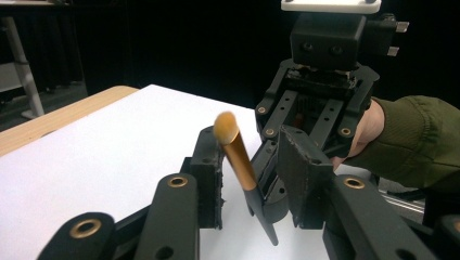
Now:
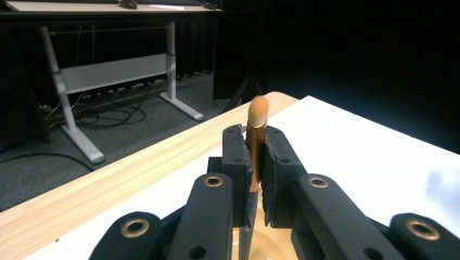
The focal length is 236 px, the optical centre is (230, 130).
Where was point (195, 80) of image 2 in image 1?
[74, 91]
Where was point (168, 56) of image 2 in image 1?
[18, 66]
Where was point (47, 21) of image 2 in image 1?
out of view
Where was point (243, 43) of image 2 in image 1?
[112, 42]
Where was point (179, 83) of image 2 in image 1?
[51, 97]
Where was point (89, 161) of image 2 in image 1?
out of view
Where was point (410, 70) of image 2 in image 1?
[268, 52]
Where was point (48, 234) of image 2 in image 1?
out of view
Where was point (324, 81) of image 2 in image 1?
[203, 72]
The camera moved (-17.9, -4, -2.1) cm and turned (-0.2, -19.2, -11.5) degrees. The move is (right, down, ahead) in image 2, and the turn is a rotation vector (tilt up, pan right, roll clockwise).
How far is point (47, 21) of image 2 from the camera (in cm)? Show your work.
Match in image 1: out of view, so can't triangulate
Estimated depth: about 75.5 cm
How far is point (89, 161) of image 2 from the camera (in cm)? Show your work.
Match in image 1: out of view, so can't triangulate
Estimated depth: about 130.8 cm
